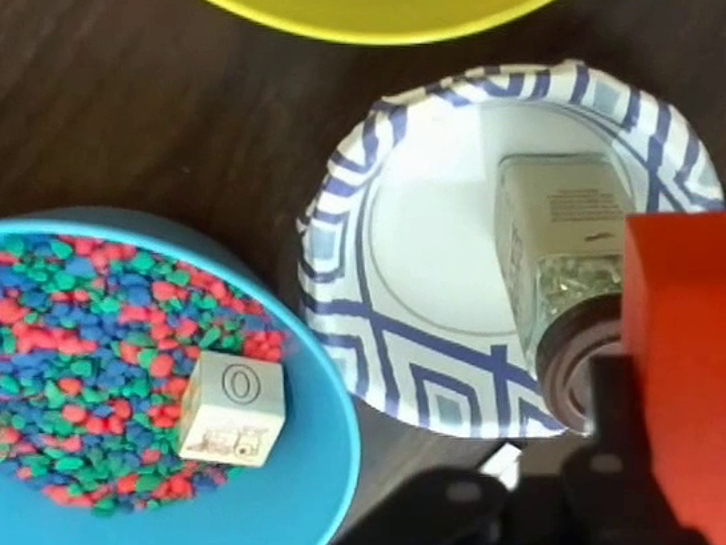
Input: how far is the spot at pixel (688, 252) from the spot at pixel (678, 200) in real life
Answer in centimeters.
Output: ~18.8 centimeters
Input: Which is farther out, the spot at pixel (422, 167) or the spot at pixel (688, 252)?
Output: The spot at pixel (422, 167)
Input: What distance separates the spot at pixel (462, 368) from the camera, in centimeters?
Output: ~38.5 centimeters
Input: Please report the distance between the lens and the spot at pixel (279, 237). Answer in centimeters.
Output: ~37.3 centimeters
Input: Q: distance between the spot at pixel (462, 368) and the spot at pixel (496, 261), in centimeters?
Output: ~4.5 centimeters
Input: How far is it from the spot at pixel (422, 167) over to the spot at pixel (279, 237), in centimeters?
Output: ~6.1 centimeters
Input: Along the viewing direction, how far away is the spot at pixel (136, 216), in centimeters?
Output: ~34.4 centimeters
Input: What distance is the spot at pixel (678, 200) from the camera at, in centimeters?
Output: ~32.8 centimeters
